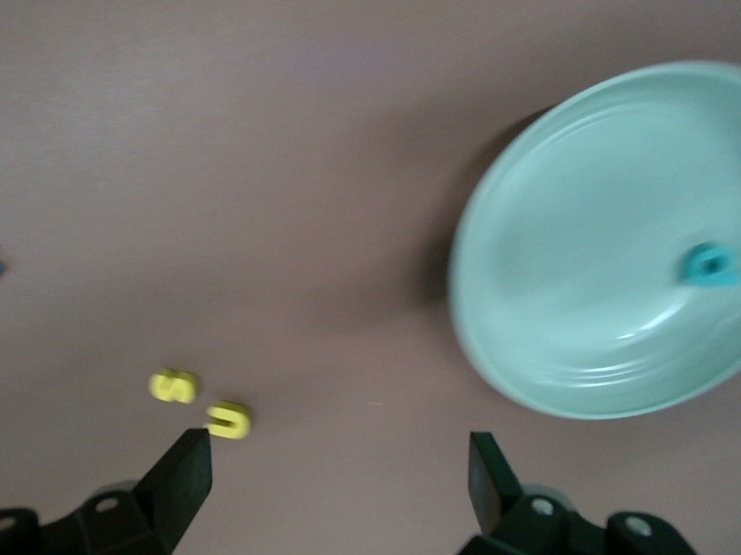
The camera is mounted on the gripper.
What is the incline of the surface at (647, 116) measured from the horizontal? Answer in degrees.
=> 11
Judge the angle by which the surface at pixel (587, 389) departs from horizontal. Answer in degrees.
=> 35
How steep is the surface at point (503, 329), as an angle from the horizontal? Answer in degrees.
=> 20
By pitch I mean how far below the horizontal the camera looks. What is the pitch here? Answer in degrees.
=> 68
